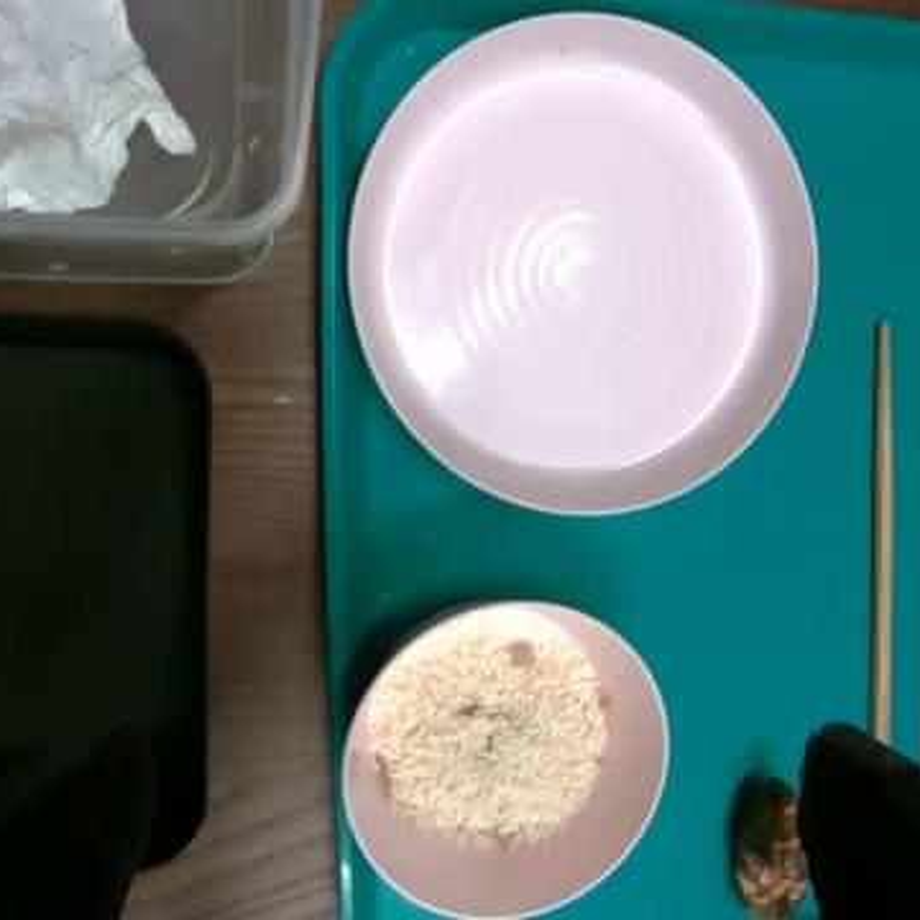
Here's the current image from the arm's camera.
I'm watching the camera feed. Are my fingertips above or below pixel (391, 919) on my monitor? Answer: above
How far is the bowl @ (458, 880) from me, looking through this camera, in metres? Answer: 0.313
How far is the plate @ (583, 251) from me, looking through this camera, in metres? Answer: 0.326
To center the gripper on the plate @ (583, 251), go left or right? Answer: right
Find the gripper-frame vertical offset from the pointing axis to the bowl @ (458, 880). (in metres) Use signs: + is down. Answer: 0.208
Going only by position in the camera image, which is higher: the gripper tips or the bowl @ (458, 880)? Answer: the gripper tips
